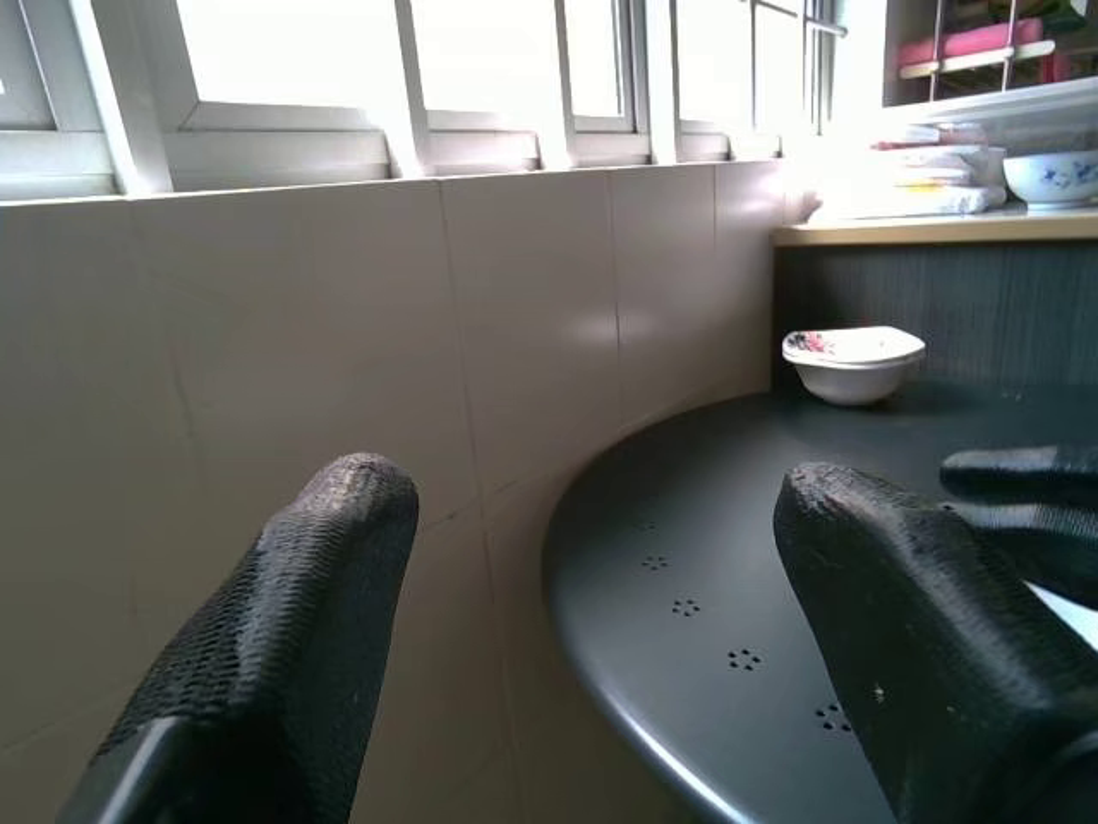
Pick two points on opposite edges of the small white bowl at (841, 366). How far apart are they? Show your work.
Real span ≈ 11.0 cm
Edges: (796, 370), (917, 362)
Apparent span = sqrt((917 - 796)^2 + (370 - 362)^2) = 121 px
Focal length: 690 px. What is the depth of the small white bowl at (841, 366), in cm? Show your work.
Distance from the camera = focal length * real span / apparent span = 690 * 11.0 / 121 = 62.7 cm
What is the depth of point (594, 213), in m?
0.569
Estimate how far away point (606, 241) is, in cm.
58.7
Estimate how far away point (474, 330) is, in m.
0.484
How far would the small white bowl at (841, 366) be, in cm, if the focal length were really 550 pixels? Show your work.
Distance from the camera = focal length * real span / apparent span = 550 * 11.0 / 121 = 50.0 cm
